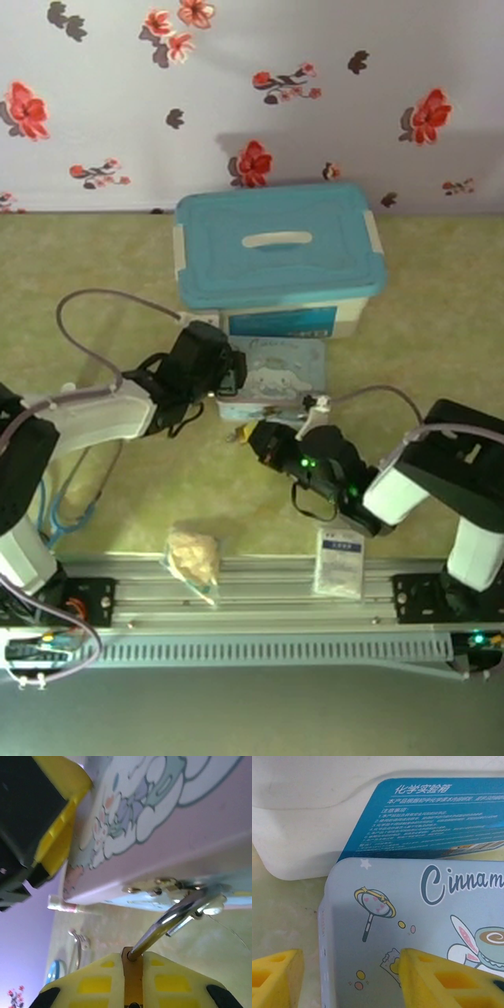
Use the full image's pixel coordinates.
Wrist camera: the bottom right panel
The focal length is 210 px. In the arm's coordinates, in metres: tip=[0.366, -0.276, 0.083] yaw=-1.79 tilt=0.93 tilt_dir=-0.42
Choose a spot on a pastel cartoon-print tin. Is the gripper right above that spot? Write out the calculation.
Pastel cartoon-print tin: pixel (417, 929)
Spot straight below the gripper: (350, 946)
Error right in the image ~ 0.032 m
Error up in the image ~ 0.009 m
Image right, in the arm's axes = (cos(yaw), sin(yaw)) = (cos(-1.79), sin(-1.79)) = (-0.217, -0.976)
Image up, in the arm's axes = (-sin(yaw), cos(yaw)) = (0.976, -0.217)
Move = error right * image right + error up * image up = 0.032 * (-0.217, -0.976) + 0.009 * (0.976, -0.217) = (0.002, -0.033) m
Goal = tip + move = (0.366, -0.276) + (0.002, -0.033) = (0.368, -0.309) m
Length of the move = sqrt(0.002**2 + (-0.033)**2) = 0.033 m
Lined up (within 0.02 m)? 0.033 >= 0.02, so no
